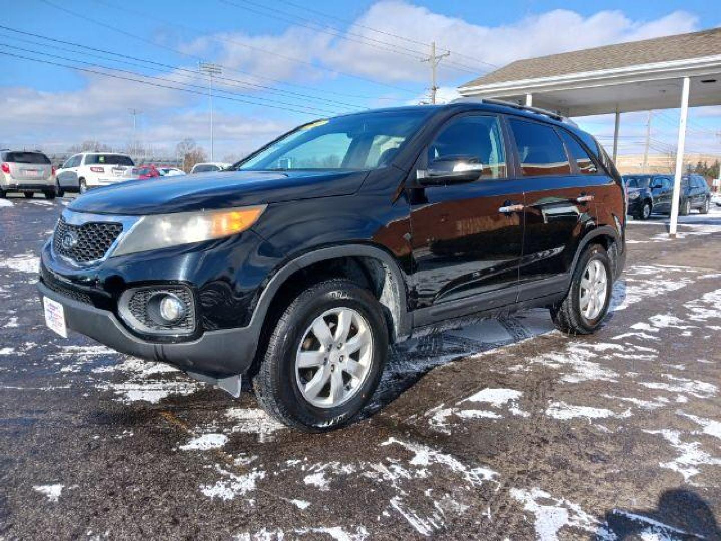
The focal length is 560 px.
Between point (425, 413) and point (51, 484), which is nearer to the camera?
point (51, 484)

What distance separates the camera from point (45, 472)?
8.21 ft

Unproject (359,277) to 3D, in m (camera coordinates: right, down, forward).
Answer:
(0.00, 0.04, 3.20)

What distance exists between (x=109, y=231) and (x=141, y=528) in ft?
4.40

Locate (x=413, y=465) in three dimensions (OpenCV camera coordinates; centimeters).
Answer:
(25, 90, 262)

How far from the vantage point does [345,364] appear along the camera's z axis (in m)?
2.97

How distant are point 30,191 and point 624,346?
67.1ft

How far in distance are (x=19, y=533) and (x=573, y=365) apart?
3477 millimetres

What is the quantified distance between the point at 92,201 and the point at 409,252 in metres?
1.71

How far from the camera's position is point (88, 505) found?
2266 millimetres

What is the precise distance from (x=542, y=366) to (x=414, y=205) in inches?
67.3

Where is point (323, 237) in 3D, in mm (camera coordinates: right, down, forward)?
(-181, -161, 2770)

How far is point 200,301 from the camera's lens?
2488mm

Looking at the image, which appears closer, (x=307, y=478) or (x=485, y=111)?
(x=307, y=478)

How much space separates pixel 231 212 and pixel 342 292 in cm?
68

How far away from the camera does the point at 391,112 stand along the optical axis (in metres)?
3.87

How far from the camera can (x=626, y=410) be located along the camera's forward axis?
3311 mm

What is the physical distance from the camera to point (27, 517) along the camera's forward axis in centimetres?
217

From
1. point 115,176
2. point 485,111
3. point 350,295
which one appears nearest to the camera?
point 350,295

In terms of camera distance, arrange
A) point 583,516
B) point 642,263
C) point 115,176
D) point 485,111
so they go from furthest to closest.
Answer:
1. point 115,176
2. point 642,263
3. point 485,111
4. point 583,516

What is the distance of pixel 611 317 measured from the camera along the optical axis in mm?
5605

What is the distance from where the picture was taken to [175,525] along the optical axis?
2.16m

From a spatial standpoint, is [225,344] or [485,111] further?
[485,111]
